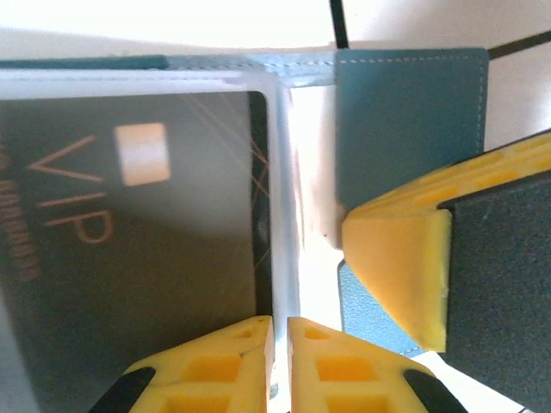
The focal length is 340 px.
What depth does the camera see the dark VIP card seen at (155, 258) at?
About 82 mm.
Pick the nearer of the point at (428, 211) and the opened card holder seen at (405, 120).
the point at (428, 211)
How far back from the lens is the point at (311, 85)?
Roughly 91 mm.
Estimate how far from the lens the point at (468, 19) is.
Its depth is about 105 mm.
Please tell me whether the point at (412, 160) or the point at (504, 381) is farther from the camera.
Farther: the point at (412, 160)
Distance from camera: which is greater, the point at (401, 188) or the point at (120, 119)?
That's the point at (401, 188).
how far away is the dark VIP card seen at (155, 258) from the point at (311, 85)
Around 60 mm, point to point.
